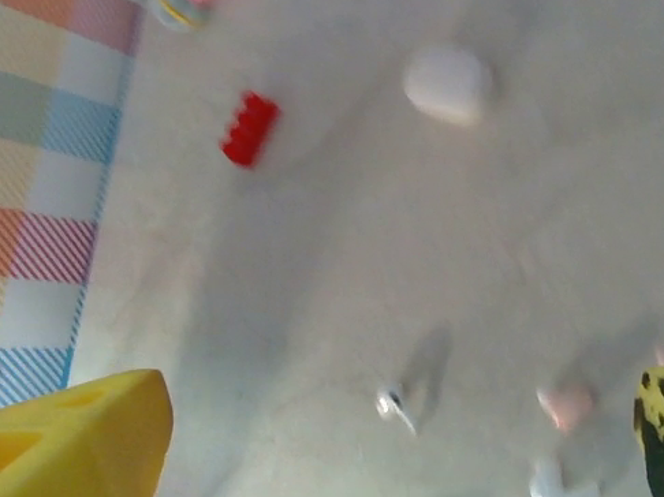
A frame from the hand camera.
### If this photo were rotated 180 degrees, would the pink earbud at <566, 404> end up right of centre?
no

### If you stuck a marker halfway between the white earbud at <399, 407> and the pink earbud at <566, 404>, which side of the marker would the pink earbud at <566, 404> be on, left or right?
right

